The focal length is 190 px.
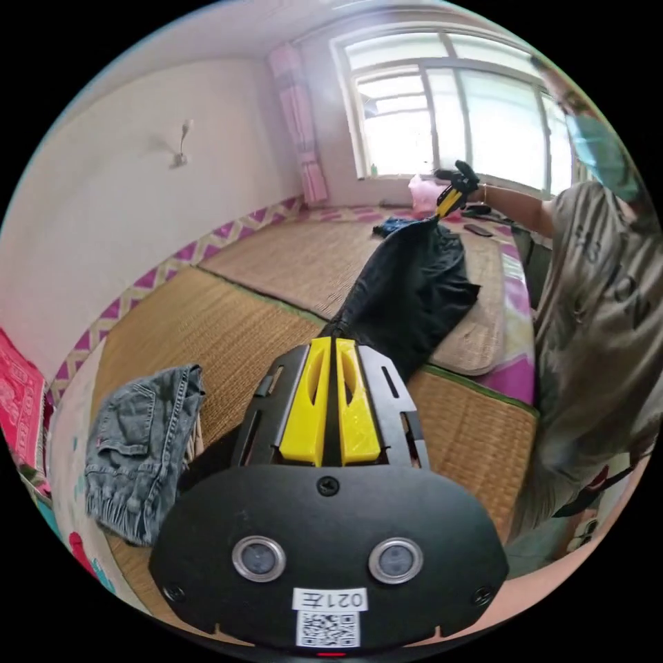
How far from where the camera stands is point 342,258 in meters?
1.184

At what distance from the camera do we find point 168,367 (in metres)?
0.731

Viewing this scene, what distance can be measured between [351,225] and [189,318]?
1.654m

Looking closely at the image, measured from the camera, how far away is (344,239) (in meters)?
1.456

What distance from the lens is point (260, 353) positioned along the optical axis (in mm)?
686

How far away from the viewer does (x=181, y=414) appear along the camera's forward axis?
0.443m

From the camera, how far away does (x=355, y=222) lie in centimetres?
185.0

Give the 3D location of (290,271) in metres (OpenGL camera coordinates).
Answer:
(-0.271, 0.428, -1.185)

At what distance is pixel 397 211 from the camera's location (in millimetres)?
2046

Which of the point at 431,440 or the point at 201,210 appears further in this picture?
the point at 201,210

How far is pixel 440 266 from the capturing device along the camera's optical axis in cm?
89.1

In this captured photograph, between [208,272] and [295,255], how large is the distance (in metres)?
0.966

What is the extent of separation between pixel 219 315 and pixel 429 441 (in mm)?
1072

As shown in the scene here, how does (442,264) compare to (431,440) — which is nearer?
(431,440)

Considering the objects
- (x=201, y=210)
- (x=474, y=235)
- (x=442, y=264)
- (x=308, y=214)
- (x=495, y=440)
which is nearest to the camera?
(x=495, y=440)

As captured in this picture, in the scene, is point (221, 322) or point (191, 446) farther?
point (221, 322)

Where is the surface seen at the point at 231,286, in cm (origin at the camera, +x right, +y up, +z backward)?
(-68.5, 34.7, -119.0)

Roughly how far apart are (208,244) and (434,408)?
2.983m

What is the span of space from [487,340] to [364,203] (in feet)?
9.459

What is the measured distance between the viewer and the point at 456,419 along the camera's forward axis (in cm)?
41.0

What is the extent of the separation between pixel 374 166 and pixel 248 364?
3.152 metres

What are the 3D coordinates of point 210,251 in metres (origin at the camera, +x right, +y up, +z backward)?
(-1.678, 1.189, -2.219)

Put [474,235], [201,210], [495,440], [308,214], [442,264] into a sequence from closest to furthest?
[495,440]
[442,264]
[474,235]
[201,210]
[308,214]
